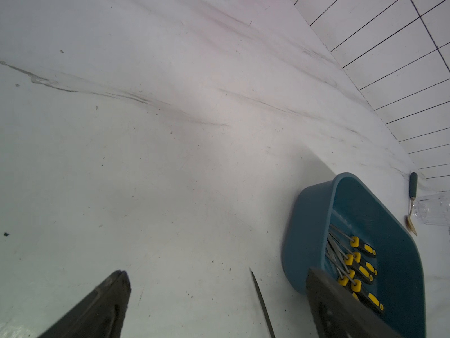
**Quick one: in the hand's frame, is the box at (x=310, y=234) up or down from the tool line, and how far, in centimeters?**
7.8 centimeters down.

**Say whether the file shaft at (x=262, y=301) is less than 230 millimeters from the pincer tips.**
Yes.

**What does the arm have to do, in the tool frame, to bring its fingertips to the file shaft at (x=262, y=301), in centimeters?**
6.1 centimeters to the right, then 14.4 centimeters down, then 7.2 centimeters forward.

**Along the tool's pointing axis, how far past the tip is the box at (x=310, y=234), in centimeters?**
10.6 centimeters.

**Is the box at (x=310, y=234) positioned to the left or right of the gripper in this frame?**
Right.

